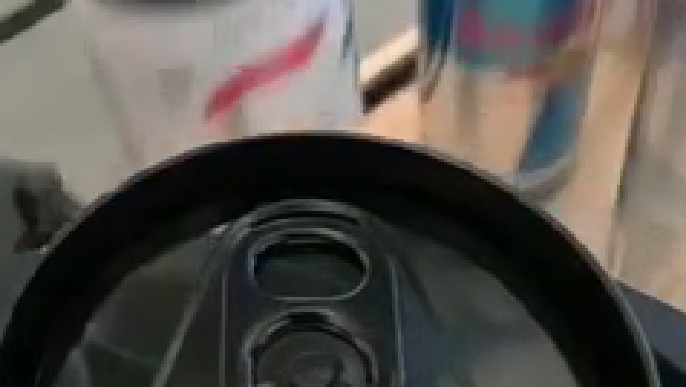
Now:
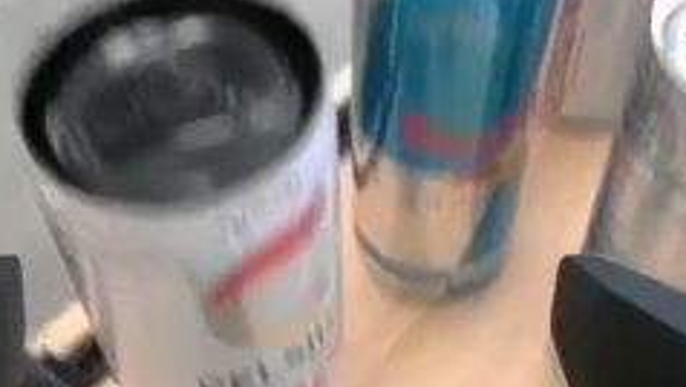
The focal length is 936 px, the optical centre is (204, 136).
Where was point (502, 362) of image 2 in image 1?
hidden
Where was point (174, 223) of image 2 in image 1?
[175, 24]
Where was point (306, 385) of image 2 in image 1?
hidden
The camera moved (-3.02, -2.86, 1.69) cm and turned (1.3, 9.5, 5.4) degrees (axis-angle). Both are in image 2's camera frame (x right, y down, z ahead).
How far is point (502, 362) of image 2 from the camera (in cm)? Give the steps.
Same point in image 1: hidden, so can't triangulate
Depth by eye ≈ 29.5 cm
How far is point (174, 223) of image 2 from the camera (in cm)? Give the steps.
Same point in image 1: (175, 24)
Lens distortion: small
Corrected for the turn = (175, 24) rotated by (-1.3, -9.5, -5.4) degrees = (8, 54)
Parallax in y = 54 - 223 = -169 px
Pixels from centre = 54 - 136 = -82 px
Depth = (focal length × move down - pixels from centre × move ahead) / parallax = (936 × (-2.86) - (-82) × 1.69) / (-169) = (-2676.96 - (-138.58)) / (-169) = -2538.38 / (-169) = 15.0 cm
